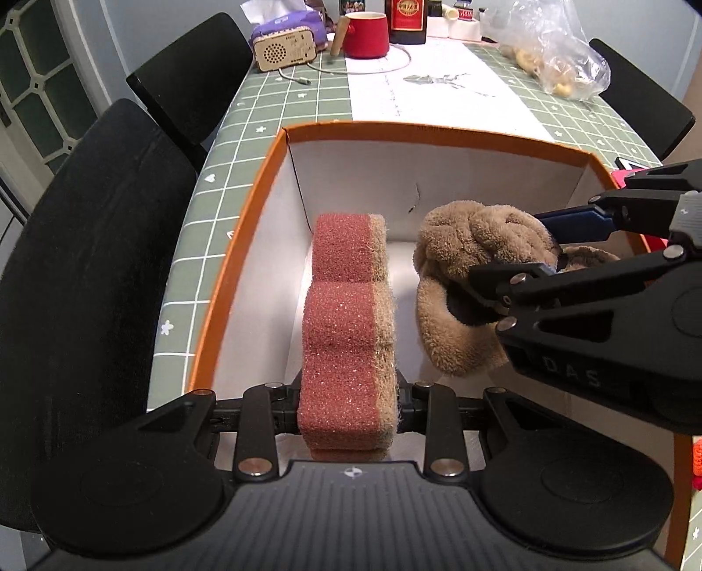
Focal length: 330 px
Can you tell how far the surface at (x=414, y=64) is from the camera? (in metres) It's 0.503 metres away.
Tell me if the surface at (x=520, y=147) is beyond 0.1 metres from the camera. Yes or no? yes
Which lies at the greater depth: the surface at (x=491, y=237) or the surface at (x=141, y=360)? The more distant is the surface at (x=141, y=360).
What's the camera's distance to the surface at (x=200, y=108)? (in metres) The camera is 0.423 metres from the surface at (x=200, y=108).
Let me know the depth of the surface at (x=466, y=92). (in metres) About 0.439 metres.
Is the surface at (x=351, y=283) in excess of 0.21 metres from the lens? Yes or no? no
